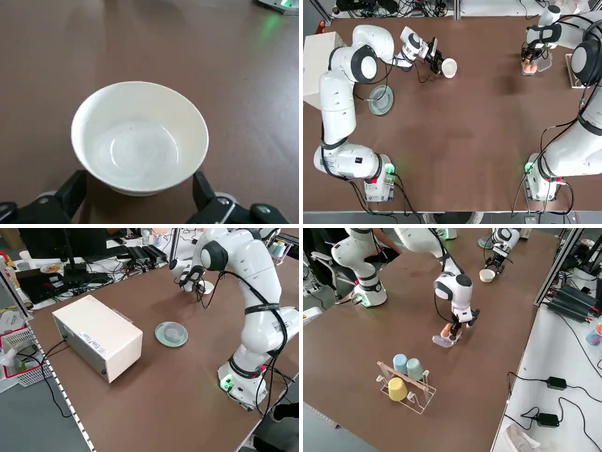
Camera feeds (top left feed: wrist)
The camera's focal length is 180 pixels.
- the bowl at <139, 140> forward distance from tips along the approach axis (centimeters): 4.6
